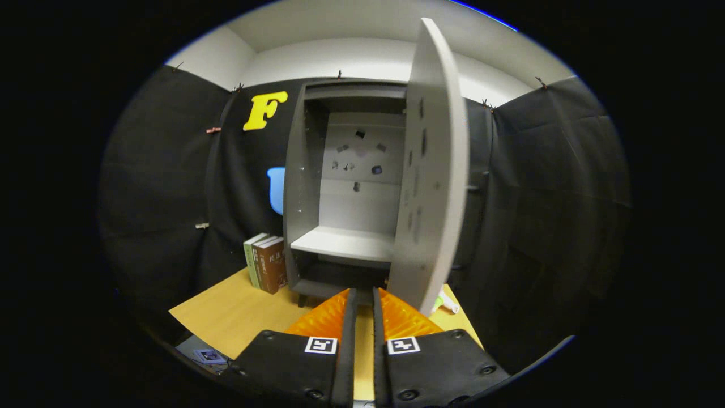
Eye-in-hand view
<question>Need depth of the grey cabinet seen at (345, 187) from the camera. Reply in plain English.</question>
<answer>That's 30.4 inches.</answer>
<question>nearer the camera? the point at (288, 213) or the point at (486, 258)
Reply in plain English.</question>
<answer>The point at (288, 213) is the nearer one.</answer>
<question>How far does the camera sit from the point at (233, 296)? Reply in plain English.</question>
<answer>The camera is 21.1 inches from the point at (233, 296).</answer>
<question>So is the point at (374, 213) further from the camera than 23 inches, would you say? Yes or no?</question>
<answer>yes</answer>
